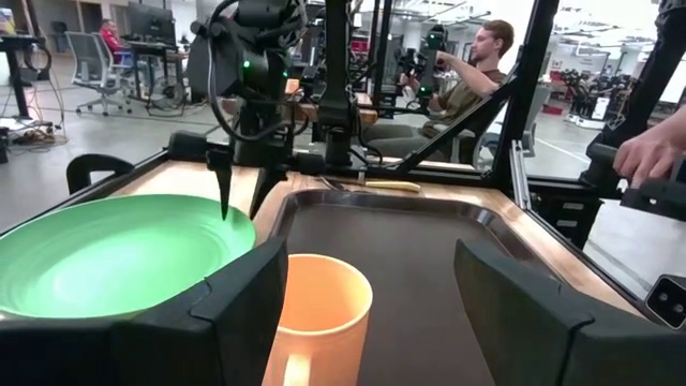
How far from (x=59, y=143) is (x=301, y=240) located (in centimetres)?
432.6

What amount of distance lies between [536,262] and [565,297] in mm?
444

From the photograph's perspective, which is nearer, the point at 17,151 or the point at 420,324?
the point at 420,324

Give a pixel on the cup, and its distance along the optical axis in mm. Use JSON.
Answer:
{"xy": [321, 306], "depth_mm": 275}

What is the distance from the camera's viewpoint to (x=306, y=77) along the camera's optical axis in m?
1.940

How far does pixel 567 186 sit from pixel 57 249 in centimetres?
92.8

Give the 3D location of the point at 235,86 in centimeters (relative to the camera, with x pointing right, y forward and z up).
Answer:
(-11.1, 34.9, 11.0)

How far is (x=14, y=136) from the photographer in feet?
11.020

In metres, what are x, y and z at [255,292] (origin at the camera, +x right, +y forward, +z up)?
(-0.020, 0.078, -0.022)

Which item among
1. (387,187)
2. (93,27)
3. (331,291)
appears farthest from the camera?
(93,27)

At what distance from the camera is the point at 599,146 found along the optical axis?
74.5 centimetres

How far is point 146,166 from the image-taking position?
0.664 m

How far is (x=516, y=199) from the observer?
71.5 centimetres

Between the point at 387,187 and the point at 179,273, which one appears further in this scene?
the point at 387,187

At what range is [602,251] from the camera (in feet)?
7.485

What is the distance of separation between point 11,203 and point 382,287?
121.87 inches

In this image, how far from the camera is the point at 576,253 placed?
20.71 inches

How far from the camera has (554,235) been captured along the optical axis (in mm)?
577
